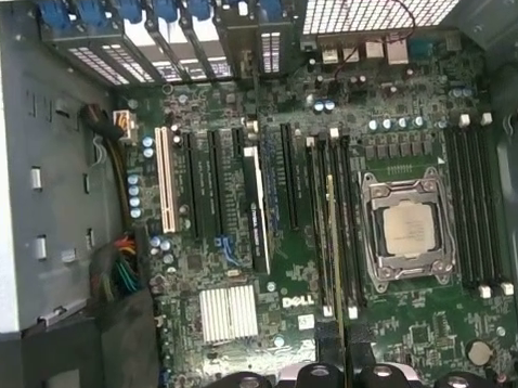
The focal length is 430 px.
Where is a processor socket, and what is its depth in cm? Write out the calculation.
Location: (410, 242)
Edge pixels: (405, 180), (411, 277)
Apparent size = √((411 − 405)² + (277 − 180)²) = 97 px
Real size ≈ 8.3 cm
Distance from the camera = focal length × real size / apparent size = 430 × 8.3 / 97 = 36.8 cm
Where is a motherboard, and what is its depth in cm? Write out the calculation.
Location: (307, 196)
Edge pixels: (150, 241), (500, 201)
Apparent size = √((500 − 150)² + (241 − 201)²) = 352 px
Real size ≈ 30.3 cm
Distance from the camera = focal length × real size / apparent size = 430 × 30.3 / 352 = 37.0 cm
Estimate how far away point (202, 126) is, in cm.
36.5
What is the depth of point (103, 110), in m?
0.339
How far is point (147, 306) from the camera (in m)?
0.317
